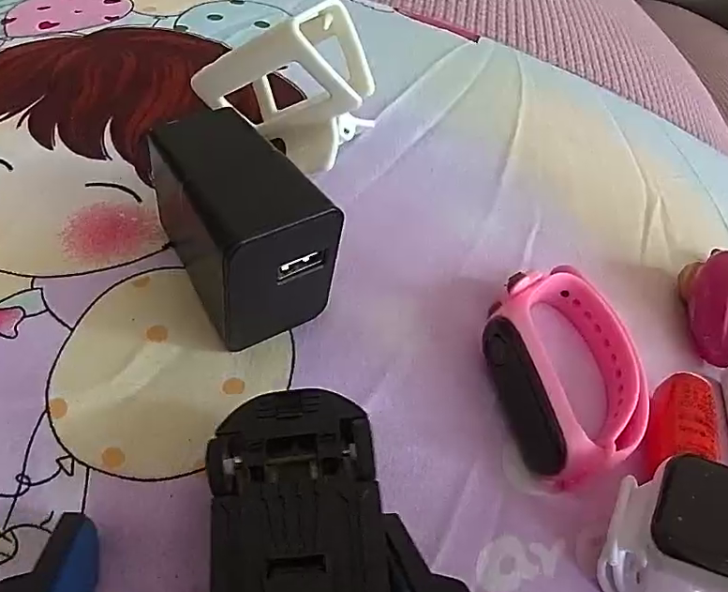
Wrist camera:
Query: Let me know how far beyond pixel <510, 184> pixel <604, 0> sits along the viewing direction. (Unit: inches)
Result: approximately 11.1in
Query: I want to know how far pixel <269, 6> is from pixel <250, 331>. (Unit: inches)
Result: approximately 8.1in
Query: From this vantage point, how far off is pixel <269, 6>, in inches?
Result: approximately 10.6in
